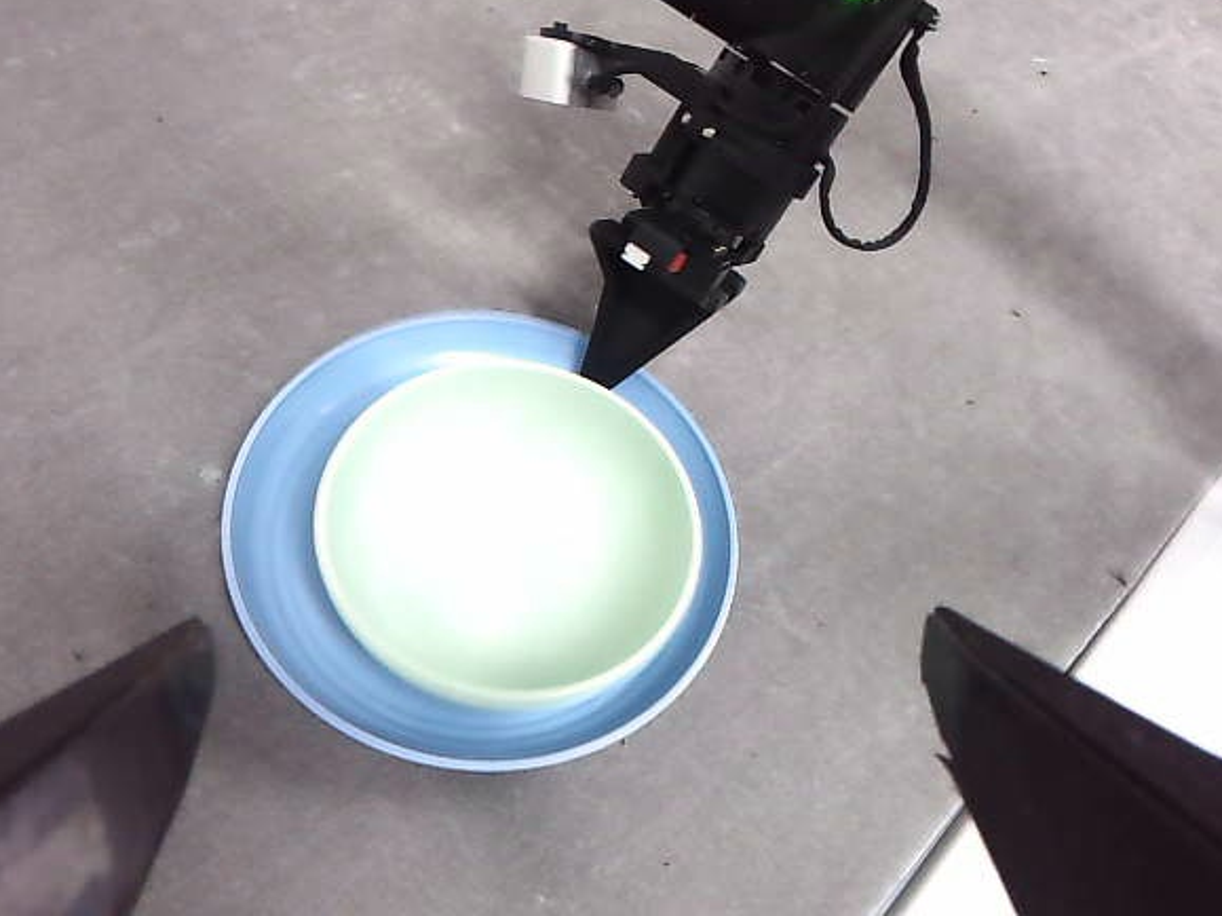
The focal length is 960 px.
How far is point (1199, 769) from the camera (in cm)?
8.1
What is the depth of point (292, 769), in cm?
33.6
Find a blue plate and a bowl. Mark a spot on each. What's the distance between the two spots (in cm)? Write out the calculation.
Blue plate: pixel (300, 640), depth: about 35.5 cm
Bowl: pixel (507, 526), depth: about 39.4 cm
Difference in the image plane: about 8.2 cm
Depth difference = 39.4 - 35.5 = 3.9 cm
Total distance = sqrt(difference in the image plane^2 + depth difference^2) = sqrt(8.2^2 + 3.9^2) = 9.1 cm
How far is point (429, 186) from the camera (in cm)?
51.8
